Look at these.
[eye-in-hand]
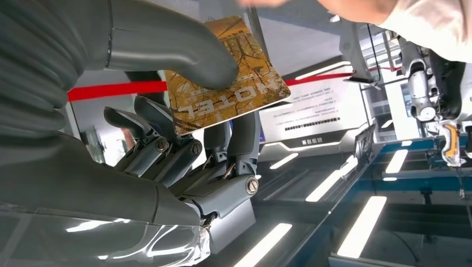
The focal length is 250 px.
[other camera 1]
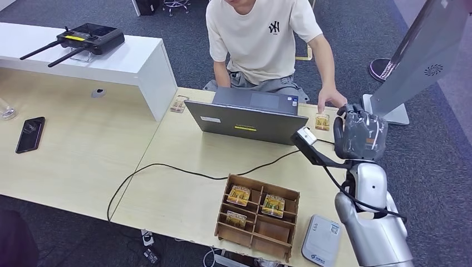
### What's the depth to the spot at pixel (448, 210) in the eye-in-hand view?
9.0 ft.

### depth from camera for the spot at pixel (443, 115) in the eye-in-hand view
4.7 ft.

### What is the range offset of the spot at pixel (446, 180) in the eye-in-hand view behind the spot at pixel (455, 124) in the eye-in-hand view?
5.5 ft.

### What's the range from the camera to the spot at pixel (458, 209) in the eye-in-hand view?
8.9 ft.

